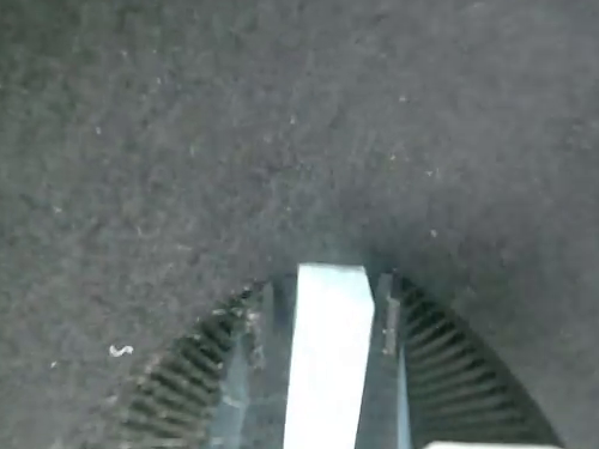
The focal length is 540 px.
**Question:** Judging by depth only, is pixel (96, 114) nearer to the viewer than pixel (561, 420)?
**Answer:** Yes

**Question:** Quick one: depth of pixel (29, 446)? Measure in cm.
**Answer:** Approximately 14.2 centimetres

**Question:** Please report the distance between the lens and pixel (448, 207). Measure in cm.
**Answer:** Approximately 11.7 centimetres

